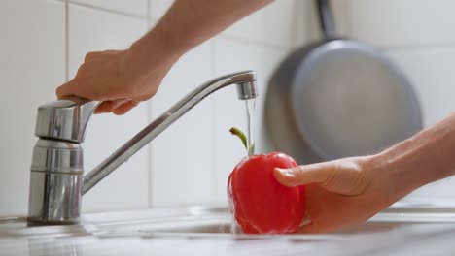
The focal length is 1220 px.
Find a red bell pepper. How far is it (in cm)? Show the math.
Location: (264, 195)
Endpoints: (232, 128), (283, 233)
Size in the image = sqrt((283 - 232)^2 + (233 - 128)^2) = 117 px
Actual size: about 11.6 cm
Depth = focal length * actual size / size in the image = 1220 * 11.6 / 117 = 121.0 cm
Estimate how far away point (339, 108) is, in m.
1.867
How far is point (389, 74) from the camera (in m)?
1.868
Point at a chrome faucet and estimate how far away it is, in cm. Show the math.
Location: (68, 150)
Endpoints: (31, 183), (251, 71)
Size in the image = sqrt((251 - 31)^2 + (183 - 71)^2) = 247 px
Actual size: about 25.3 cm
Depth = focal length * actual size / size in the image = 1220 * 25.3 / 247 = 125.0 cm
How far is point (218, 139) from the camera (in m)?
1.721
